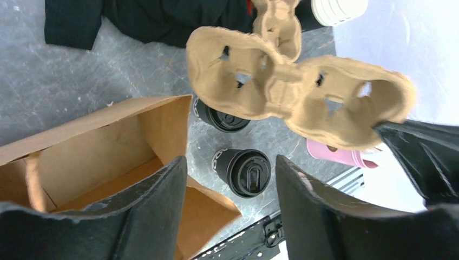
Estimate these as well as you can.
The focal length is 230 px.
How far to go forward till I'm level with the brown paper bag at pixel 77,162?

5.0 in ahead.

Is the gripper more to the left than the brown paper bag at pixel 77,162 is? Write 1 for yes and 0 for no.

0

